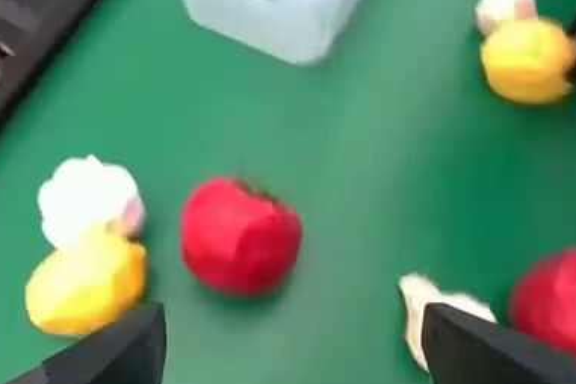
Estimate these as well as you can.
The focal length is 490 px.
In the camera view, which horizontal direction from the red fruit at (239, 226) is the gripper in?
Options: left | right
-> right
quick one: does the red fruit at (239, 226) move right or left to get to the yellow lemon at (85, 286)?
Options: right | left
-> left
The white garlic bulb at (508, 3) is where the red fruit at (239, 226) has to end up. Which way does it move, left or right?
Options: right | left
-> right
